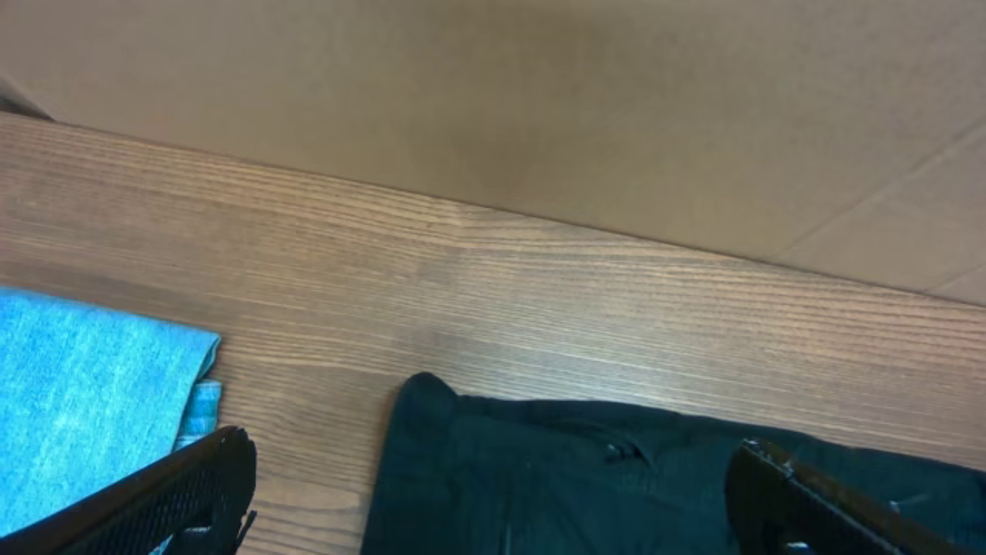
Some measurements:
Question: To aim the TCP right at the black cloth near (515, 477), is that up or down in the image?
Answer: Down.

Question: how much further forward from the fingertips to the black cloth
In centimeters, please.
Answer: About 19.3 centimeters.

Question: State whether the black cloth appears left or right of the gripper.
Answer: Right.

